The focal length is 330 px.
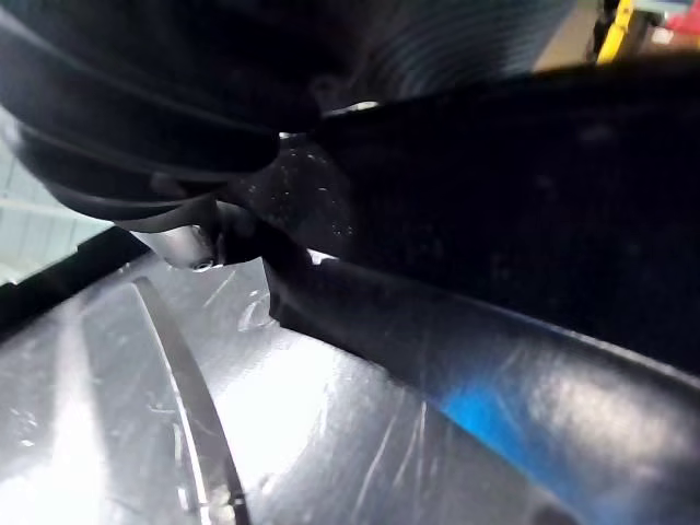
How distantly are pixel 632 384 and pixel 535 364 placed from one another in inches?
0.67

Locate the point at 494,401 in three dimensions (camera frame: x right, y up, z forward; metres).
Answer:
(0.037, -0.031, 0.079)

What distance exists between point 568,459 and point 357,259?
2.45 inches

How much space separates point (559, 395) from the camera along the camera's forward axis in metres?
0.07

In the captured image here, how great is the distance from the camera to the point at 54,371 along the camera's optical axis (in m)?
0.16

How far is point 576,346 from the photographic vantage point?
7.2 centimetres

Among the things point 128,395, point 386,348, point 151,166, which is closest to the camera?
point 151,166

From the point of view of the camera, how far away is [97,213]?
0.07 meters

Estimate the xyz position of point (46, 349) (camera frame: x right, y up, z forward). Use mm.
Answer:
(-154, -40, 171)

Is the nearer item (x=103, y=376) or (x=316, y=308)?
(x=316, y=308)

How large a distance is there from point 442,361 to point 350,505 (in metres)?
0.05

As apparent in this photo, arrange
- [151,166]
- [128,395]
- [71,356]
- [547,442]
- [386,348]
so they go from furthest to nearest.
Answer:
[71,356] > [128,395] > [386,348] > [547,442] > [151,166]

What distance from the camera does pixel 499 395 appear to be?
0.08 meters

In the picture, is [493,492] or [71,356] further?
[71,356]

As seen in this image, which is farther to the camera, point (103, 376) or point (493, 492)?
point (103, 376)

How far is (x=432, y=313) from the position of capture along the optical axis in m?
0.09

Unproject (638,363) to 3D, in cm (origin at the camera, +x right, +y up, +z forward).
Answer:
(5.9, -1.8, 6.5)

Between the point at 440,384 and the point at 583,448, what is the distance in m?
0.03

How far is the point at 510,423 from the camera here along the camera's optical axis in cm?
7.5

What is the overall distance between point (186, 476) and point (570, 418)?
0.351 feet

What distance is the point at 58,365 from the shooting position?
158 millimetres

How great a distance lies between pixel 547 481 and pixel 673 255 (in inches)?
2.04

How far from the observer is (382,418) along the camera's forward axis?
9.8 cm
